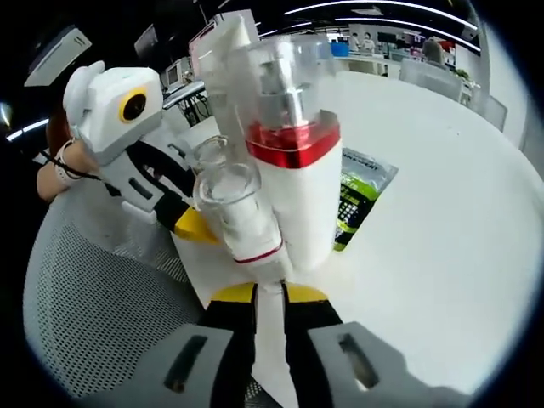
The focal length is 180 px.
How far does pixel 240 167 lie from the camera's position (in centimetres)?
8.3

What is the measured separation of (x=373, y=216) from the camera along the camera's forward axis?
171 millimetres

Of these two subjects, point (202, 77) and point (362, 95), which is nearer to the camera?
point (202, 77)

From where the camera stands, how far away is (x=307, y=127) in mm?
63

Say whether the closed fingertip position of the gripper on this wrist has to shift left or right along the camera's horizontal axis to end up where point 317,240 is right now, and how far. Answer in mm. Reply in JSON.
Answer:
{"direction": "right", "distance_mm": 19}

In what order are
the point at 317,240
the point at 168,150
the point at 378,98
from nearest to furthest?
the point at 317,240, the point at 168,150, the point at 378,98

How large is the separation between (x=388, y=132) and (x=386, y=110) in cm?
14.1

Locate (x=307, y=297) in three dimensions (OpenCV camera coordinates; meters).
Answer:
(0.020, 0.052, 0.088)

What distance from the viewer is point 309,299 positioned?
84mm

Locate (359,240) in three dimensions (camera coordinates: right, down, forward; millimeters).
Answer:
(88, 36, 159)

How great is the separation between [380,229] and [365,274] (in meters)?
0.051

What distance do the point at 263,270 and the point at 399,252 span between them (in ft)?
0.436

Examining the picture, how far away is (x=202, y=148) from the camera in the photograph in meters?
0.096

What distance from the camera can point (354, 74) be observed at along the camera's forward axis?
0.705m

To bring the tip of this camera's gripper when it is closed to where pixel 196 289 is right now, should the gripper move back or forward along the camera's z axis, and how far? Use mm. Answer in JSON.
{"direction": "forward", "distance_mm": 35}

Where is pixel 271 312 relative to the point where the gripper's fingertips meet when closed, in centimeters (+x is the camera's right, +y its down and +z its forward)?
(-1.0, 3.8, 0.7)

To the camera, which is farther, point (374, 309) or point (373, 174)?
point (373, 174)

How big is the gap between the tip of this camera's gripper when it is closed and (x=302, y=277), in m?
0.030

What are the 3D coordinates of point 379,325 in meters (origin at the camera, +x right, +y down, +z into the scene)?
(0.090, 0.100, 0.101)

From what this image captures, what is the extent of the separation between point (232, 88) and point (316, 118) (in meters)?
0.046

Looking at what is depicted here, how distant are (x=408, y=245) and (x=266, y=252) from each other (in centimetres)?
14.8

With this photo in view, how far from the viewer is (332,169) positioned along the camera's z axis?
7.9cm

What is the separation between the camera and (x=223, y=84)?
80 millimetres

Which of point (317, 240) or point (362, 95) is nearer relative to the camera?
point (317, 240)

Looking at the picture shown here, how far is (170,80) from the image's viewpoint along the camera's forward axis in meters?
1.149

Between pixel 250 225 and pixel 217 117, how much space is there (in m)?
0.077

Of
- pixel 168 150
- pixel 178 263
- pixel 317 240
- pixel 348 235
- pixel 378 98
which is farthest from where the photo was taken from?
pixel 378 98
